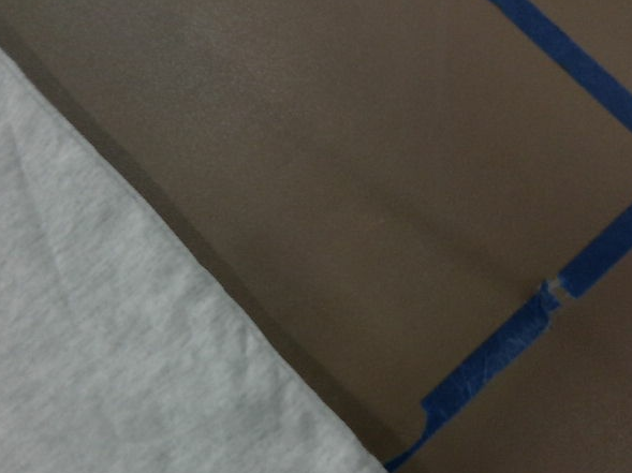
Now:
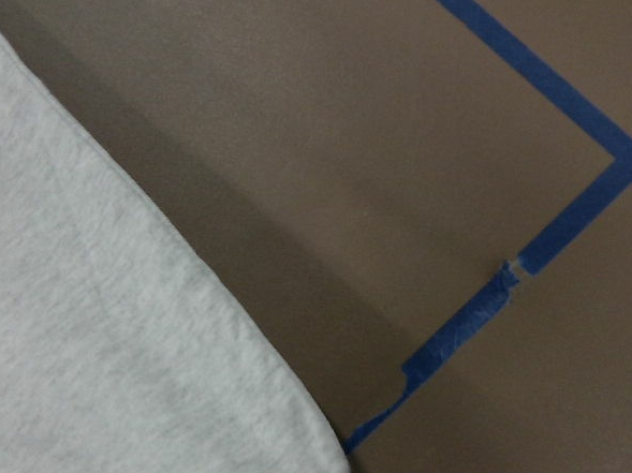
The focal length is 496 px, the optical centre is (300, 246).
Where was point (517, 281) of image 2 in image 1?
[558, 304]
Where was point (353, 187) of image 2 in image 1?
[368, 189]
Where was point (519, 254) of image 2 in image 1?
[560, 274]
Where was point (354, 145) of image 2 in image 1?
[370, 141]
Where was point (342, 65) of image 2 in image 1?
[358, 50]
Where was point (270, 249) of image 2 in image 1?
[270, 258]
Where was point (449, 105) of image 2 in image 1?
[480, 99]
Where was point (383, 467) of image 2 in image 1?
out of view
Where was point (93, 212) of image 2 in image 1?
[64, 210]
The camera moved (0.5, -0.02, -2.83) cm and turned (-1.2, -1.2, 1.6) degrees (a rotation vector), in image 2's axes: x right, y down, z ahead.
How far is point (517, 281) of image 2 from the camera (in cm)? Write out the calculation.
In image 1: (558, 304)
Lens distortion: small
With the camera's turn undone = (558, 304) rotated by (1.2, 1.2, -1.6) degrees = (572, 287)
Shift in x = 572 - 517 = 55 px
Pixels from centre = 572 - 300 = 272 px
Depth = (focal length * move right - pixels from centre * move ahead) / shift = (496 * 0.5 - 272 * (-2.83)) / 55 = (248 - (-769.76)) / 55 = 1017.76 / 55 = 18.5 cm
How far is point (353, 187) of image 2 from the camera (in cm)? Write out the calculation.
In image 1: (368, 189)
Lens distortion: small
With the camera's turn undone = (368, 189) rotated by (1.2, 1.2, -1.6) degrees = (377, 176)
Shift in x = 377 - 353 = 24 px
Pixels from centre = 377 - 300 = 77 px
Depth = (focal length * move right - pixels from centre * move ahead) / shift = (496 * 0.5 - 77 * (-2.83)) / 24 = (248 - (-217.91)) / 24 = 465.91 / 24 = 19.4 cm
